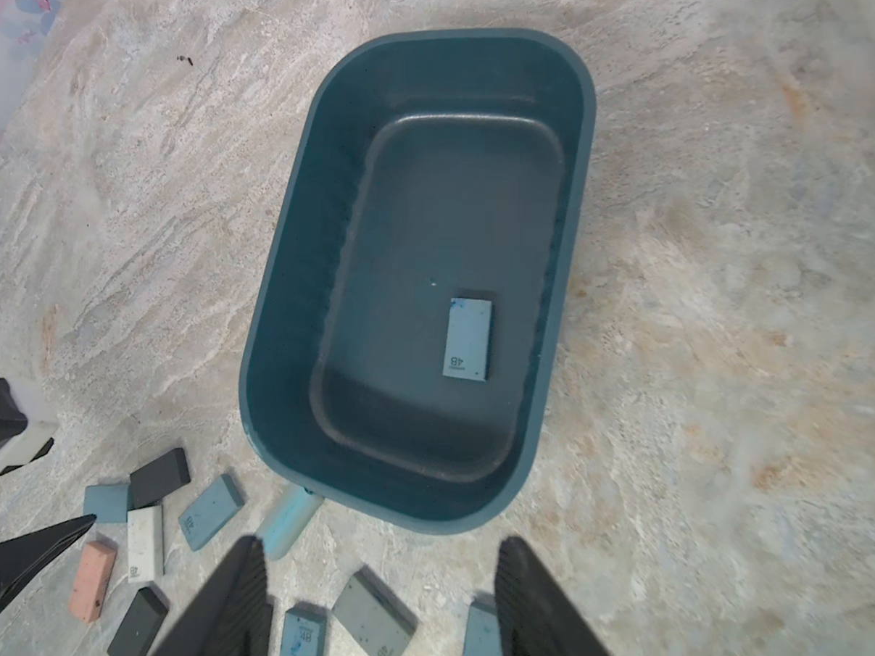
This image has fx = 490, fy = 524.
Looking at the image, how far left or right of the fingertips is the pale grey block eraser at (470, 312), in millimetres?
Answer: right by 49 mm
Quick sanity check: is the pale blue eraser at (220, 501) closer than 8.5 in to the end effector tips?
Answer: no
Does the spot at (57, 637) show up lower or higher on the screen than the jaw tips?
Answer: lower
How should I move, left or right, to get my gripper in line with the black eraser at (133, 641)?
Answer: left
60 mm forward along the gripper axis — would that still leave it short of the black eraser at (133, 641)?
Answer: yes
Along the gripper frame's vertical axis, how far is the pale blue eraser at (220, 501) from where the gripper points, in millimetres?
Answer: down by 179 mm
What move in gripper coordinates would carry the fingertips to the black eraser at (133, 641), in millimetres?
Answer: left by 170 mm, then down by 258 mm, then forward by 130 mm
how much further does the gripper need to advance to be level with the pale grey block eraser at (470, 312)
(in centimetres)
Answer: 19.0 cm
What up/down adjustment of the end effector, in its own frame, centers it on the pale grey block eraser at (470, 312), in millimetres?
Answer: down by 54 mm
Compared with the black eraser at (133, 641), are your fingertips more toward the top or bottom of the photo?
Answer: top
